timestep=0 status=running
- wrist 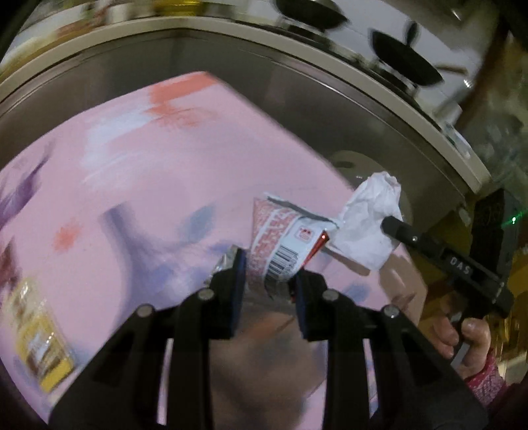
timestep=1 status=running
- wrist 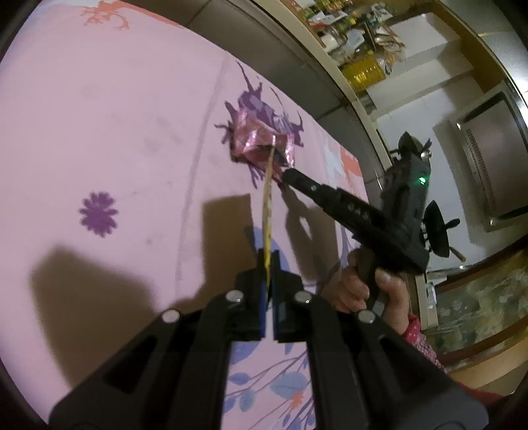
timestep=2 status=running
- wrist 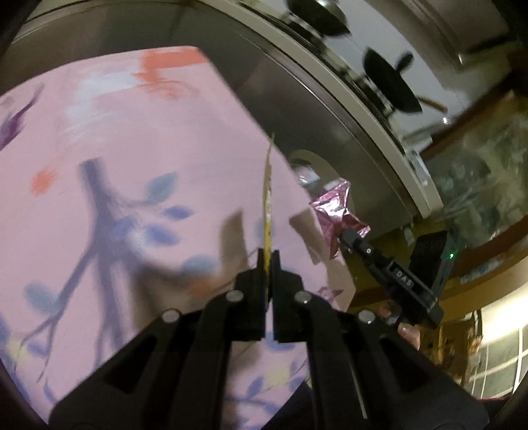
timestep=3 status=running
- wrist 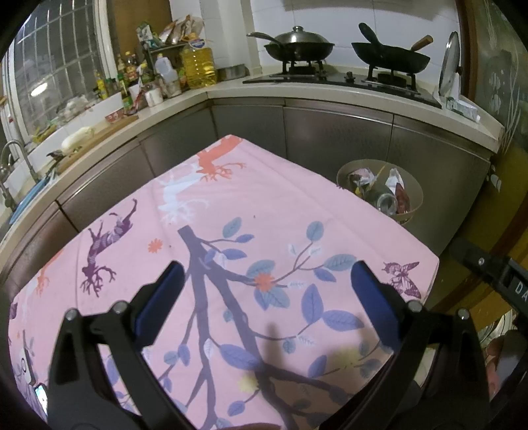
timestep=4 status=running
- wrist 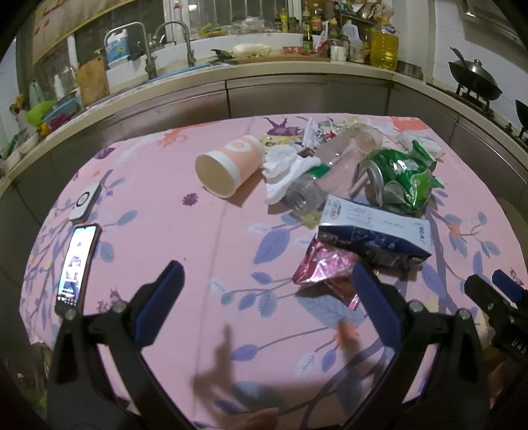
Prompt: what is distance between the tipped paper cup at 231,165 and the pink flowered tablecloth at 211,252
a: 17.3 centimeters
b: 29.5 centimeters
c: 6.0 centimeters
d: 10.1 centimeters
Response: d: 10.1 centimeters

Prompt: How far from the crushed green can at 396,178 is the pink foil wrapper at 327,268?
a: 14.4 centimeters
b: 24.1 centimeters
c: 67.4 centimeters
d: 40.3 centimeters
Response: a: 14.4 centimeters

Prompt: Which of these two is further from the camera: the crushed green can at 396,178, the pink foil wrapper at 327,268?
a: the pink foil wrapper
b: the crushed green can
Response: b: the crushed green can

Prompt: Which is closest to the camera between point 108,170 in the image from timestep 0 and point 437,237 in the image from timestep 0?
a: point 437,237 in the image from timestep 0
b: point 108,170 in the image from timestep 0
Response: b: point 108,170 in the image from timestep 0

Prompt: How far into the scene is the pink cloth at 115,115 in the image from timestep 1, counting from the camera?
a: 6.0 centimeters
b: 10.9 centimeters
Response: b: 10.9 centimeters

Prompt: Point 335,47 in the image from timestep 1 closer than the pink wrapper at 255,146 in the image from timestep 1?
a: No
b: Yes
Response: a: No

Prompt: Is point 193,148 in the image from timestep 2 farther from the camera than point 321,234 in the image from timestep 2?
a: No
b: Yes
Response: a: No

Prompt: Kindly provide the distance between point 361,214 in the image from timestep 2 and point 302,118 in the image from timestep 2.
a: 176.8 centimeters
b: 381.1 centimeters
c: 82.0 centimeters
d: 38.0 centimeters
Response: d: 38.0 centimeters

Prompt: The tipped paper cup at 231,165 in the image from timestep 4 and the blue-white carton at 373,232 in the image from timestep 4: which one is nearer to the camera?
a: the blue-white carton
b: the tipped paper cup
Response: a: the blue-white carton

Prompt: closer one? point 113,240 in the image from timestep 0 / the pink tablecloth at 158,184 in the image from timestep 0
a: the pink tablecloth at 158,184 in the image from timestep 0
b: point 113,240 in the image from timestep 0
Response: b: point 113,240 in the image from timestep 0

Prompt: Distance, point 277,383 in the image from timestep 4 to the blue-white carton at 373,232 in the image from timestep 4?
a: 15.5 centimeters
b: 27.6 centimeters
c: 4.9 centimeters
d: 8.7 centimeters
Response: a: 15.5 centimeters

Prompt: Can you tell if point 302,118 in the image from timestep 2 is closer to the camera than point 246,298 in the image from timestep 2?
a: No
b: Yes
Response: a: No

